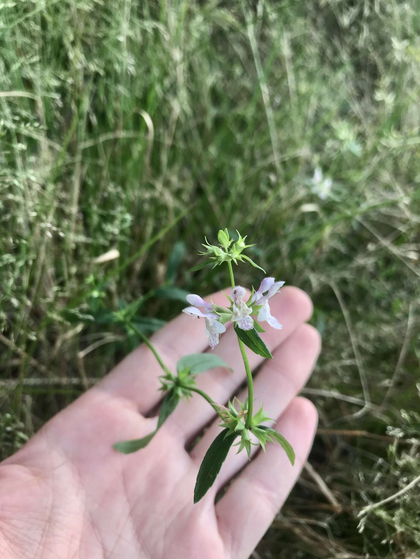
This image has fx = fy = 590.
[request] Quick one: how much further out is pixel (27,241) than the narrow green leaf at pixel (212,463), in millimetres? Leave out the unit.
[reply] 64
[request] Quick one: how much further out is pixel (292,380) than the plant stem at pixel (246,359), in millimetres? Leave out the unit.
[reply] 121
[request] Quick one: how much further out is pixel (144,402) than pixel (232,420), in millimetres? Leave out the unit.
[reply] 95
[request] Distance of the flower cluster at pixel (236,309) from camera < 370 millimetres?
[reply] yes
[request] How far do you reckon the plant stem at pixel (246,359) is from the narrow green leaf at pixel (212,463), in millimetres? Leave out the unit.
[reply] 44
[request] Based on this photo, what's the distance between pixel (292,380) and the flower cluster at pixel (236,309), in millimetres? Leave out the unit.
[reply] 138
